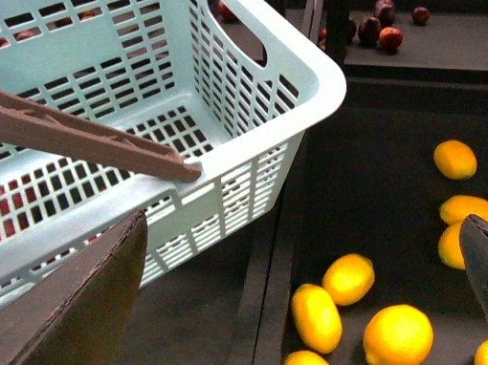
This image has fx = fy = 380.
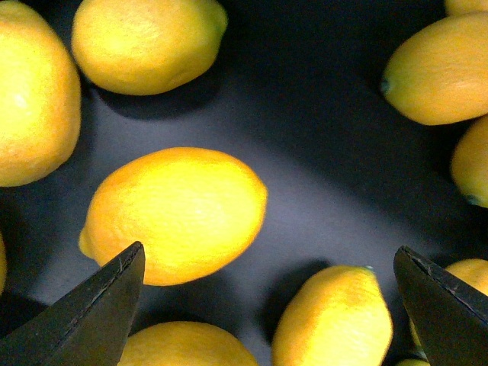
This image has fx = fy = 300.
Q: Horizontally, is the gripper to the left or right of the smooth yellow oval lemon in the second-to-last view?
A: left
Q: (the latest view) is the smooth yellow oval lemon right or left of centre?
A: left
